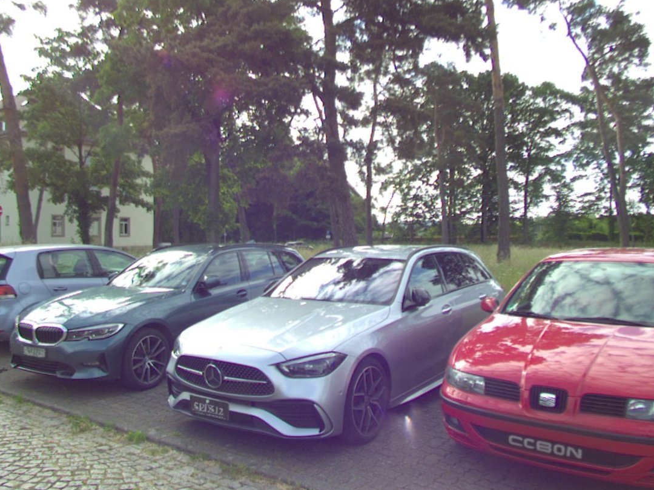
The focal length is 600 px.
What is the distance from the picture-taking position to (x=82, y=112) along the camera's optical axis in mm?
32822

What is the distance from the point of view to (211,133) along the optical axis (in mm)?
11623

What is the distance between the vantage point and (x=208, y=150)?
1172 centimetres

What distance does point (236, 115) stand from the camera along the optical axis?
28.0m

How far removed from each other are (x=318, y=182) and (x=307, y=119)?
136cm

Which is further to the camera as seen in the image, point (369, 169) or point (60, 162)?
point (60, 162)

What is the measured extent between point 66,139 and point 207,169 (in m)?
9.79

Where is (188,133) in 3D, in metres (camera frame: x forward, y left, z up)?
(11.20, 2.64, 2.05)

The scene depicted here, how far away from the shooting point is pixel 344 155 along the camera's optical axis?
504 inches

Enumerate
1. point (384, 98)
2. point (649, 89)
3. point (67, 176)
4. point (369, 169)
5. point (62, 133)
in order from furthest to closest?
point (649, 89) > point (67, 176) > point (62, 133) > point (369, 169) > point (384, 98)

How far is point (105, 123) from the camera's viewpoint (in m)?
31.9

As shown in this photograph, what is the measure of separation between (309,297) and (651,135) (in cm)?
5476

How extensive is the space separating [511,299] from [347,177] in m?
11.1

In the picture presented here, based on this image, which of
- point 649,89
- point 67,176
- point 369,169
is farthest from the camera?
point 649,89

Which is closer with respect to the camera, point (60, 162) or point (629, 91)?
point (60, 162)

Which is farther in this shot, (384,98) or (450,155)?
(450,155)

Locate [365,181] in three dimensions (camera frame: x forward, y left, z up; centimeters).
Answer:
(1575, -96, 162)

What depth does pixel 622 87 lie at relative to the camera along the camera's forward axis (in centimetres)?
4793

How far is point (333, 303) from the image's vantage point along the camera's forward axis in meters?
5.13

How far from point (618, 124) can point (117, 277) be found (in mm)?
48241

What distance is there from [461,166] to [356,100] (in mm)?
38364

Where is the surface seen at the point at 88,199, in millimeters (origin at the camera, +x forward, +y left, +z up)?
(36969, 15131, 2771)

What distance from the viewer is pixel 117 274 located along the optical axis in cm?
775
